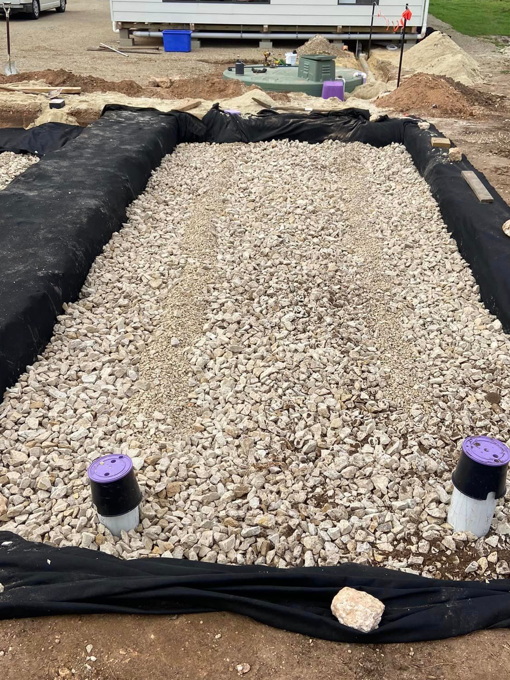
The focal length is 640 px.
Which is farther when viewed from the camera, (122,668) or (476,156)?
(476,156)

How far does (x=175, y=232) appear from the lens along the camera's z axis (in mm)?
5715

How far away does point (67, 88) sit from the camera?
955 cm

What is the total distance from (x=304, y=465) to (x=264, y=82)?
28.2 ft

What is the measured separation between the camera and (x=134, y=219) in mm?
5883

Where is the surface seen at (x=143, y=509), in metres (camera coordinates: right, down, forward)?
(-0.50, 0.76, 2.87)

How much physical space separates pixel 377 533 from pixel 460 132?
7.35 m

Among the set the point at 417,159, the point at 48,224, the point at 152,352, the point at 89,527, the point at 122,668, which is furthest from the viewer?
the point at 417,159

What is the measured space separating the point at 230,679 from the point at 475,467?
1.24 meters

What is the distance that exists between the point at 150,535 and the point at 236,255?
9.47ft

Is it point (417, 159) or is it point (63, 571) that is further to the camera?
point (417, 159)

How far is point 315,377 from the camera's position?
376cm

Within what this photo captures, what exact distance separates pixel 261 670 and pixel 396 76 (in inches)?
460

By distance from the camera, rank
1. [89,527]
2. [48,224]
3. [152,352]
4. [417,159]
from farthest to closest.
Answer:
1. [417,159]
2. [48,224]
3. [152,352]
4. [89,527]

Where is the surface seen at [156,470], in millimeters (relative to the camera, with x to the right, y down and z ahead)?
(-477, 632, 3096)

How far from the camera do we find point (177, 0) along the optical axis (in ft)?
45.1

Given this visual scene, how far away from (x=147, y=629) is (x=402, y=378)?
216cm

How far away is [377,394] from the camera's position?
3.66 m

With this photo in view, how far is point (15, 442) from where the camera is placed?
3.26 meters

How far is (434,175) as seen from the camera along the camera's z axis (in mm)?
6574

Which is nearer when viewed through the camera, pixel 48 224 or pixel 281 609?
pixel 281 609

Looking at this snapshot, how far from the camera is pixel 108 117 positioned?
26.2 ft

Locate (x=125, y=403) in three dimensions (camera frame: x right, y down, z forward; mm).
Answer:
(-721, 352, 3575)
